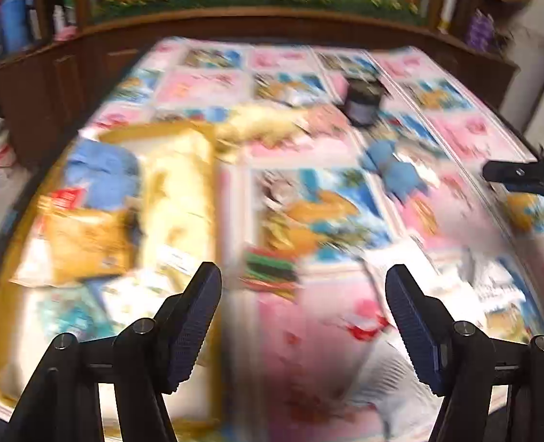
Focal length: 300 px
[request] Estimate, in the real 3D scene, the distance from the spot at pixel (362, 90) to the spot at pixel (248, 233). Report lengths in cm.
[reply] They're about 24.6 cm apart.
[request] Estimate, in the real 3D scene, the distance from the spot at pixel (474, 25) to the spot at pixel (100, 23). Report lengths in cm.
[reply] They're about 193.0 cm apart.
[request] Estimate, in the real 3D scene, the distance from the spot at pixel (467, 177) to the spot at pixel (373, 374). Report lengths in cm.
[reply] They're about 29.8 cm apart.
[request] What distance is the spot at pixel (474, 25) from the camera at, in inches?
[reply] 40.8 in, roughly.
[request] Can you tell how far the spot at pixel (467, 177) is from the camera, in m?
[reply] I'd say 0.337 m.
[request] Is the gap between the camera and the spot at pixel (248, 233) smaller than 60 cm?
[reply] yes
